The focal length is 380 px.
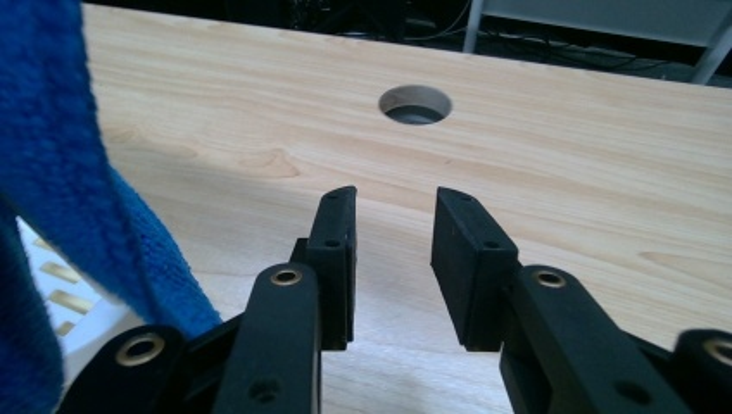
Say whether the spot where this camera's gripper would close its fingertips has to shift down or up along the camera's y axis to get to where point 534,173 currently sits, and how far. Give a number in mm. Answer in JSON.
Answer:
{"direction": "up", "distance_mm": 28}

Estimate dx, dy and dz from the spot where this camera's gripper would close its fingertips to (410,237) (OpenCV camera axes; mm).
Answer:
(13, 6, 67)

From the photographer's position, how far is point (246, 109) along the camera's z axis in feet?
0.846

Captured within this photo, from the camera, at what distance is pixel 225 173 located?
21.4cm

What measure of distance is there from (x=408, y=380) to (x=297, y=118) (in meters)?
0.177

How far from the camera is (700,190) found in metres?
0.197

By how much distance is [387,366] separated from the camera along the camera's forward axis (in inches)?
5.48

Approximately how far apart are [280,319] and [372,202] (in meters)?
0.137

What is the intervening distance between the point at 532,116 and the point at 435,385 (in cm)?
18.6

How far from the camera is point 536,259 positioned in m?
0.169

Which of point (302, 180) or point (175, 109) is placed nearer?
point (302, 180)

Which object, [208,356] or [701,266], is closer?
[208,356]

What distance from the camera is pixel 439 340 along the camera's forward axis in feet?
0.476

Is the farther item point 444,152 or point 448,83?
point 448,83

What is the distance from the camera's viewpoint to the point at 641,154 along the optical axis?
0.217 metres

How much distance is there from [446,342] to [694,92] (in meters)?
0.266

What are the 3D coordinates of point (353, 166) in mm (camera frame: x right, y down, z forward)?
(-6, -24, 215)

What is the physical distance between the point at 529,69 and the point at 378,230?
0.195 m

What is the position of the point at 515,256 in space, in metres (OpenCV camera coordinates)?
(0.031, 0.010, 0.076)

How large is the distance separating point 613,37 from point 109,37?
1.835 meters

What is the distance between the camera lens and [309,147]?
227mm

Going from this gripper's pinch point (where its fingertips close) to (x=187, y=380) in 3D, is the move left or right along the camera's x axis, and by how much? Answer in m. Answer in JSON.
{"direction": "left", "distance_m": 0.037}

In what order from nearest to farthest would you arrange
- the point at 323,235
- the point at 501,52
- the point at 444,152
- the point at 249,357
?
the point at 249,357 < the point at 323,235 < the point at 444,152 < the point at 501,52

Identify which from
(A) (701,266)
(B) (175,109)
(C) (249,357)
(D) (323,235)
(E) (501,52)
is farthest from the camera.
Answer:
(E) (501,52)

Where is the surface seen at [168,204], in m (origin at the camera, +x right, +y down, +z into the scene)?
(-0.104, -0.002, 0.198)

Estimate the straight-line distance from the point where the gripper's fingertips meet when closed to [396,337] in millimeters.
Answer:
55

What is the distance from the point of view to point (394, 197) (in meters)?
0.197
